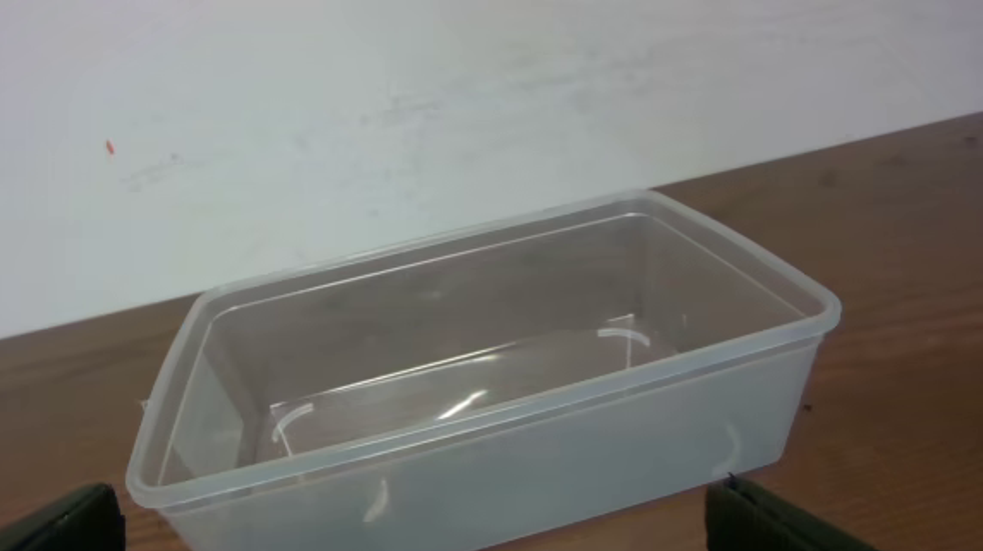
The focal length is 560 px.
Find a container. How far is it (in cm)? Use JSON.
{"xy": [435, 395], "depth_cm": 39.1}
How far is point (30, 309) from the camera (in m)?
0.595
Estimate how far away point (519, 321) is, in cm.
42.4
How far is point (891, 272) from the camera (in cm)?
42.6
